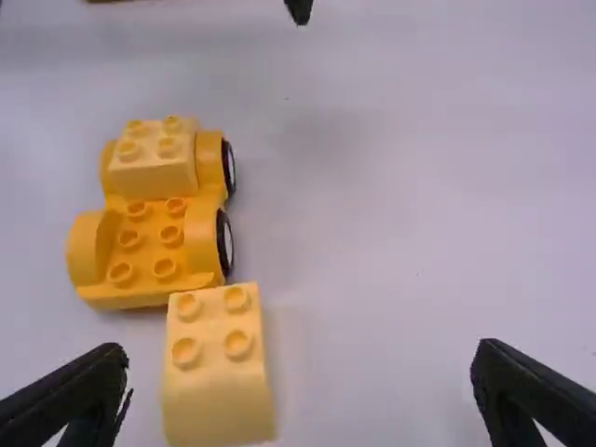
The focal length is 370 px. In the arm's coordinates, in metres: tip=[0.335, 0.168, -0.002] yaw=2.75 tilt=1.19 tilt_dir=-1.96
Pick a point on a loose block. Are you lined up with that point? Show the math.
Loose block: at (219, 382)
Spot straight below the gripper: (304, 408)
Gap right in the picture ≈ -0.026 m
Gap up in the picture ≈ 0.002 m
Picture right, in the arm's axes = (cos(yaw), sin(yaw)) = (cos(2.75), sin(2.75)) = (-0.924, 0.382)
Picture up, in the arm's axes = (-sin(yaw), cos(yaw)) = (-0.382, -0.924)
Move = gap right * picture right + gap up * picture up = -0.026 * (-0.924, 0.382) + 0.002 * (-0.382, -0.924) = (0.023, -0.012) m
Goal = tip + move = (0.335, 0.168) + (0.023, -0.012) = (0.358, 0.156) m
Length of the move = sqrt(0.023^2 + (-0.012)^2) = 0.026 m
Lined up (within 0.02 m)? 0.026 >= 0.02, so no
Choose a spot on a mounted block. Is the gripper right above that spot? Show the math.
Mounted block: at (154, 169)
Spot straight below the gripper: (304, 408)
Gap right in the picture ≈ -0.061 m
Gap up in the picture ≈ 0.083 m
Picture right, in the arm's axes = (cos(yaw), sin(yaw)) = (cos(2.75), sin(2.75)) = (-0.924, 0.382)
Picture up, in the arm's axes = (-sin(yaw), cos(yaw)) = (-0.382, -0.924)
Move = gap right * picture right + gap up * picture up = -0.061 * (-0.924, 0.382) + 0.083 * (-0.382, -0.924) = (0.025, -0.100) m
Goal = tip + move = (0.335, 0.168) + (0.025, -0.100) = (0.360, 0.068) m
Length of the move = sqrt(0.025^2 + (-0.100)^2) = 0.103 m
Lined up (within 0.02 m)? 0.103 >= 0.02, so no
